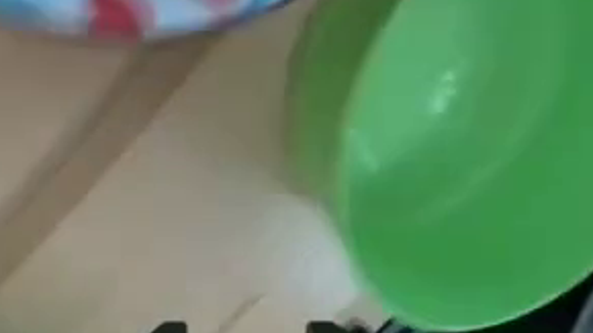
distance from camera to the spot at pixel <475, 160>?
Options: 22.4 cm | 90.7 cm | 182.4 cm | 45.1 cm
22.4 cm
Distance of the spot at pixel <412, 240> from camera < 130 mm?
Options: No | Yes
No
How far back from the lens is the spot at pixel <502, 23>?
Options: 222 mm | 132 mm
222 mm
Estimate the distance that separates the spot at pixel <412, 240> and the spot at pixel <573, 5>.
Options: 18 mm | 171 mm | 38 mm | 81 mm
81 mm
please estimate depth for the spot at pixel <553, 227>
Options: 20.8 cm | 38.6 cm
20.8 cm
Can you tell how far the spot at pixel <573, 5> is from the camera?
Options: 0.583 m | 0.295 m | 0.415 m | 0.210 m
0.210 m
